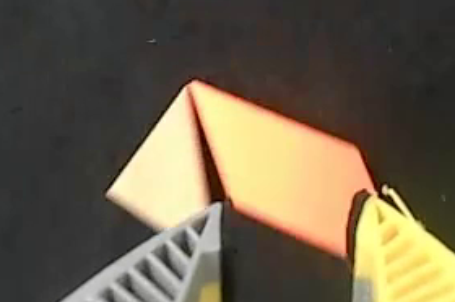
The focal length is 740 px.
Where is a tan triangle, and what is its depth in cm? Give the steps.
Pixel: (161, 187)
Endpoints: (145, 140), (208, 186)
Apparent size = sqrt((208 - 145)**2 + (186 - 140)**2) = 78 px
True size ~ 2.1 cm
Depth = focal length * true size / apparent size = 740 * 2.1 / 78 = 19.9 cm
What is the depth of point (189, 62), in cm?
20.7
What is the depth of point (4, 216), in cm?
20.2
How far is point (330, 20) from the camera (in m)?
0.205
